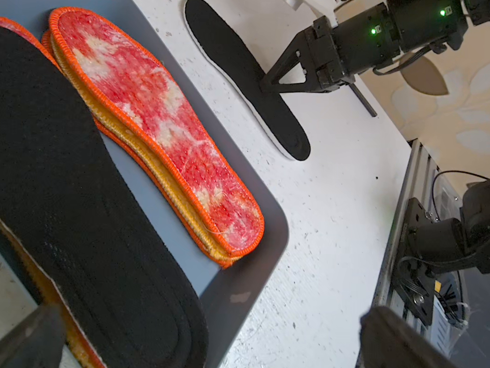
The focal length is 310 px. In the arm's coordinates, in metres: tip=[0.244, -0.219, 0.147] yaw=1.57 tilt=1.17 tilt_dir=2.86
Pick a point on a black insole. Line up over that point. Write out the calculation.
Black insole: at (24, 140)
Spot straight below the gripper: (109, 345)
Offset right in the image ~ -0.070 m
Offset up in the image ~ 0.093 m
Image right, in the arm's axes = (cos(yaw), sin(yaw)) = (cos(1.57), sin(1.57)) = (0.001, 1.000)
Image up, in the arm's axes = (-sin(yaw), cos(yaw)) = (-1.000, 0.001)
Move = offset right * image right + offset up * image up = -0.070 * (0.001, 1.000) + 0.093 * (-1.000, 0.001) = (-0.093, -0.070) m
Goal = tip + move = (0.244, -0.219) + (-0.093, -0.070) = (0.151, -0.289) m
Distance to move = sqrt((-0.093)**2 + (-0.070)**2) = 0.116 m
Already lined up (within 0.02 m)? 0.116 >= 0.02, so no
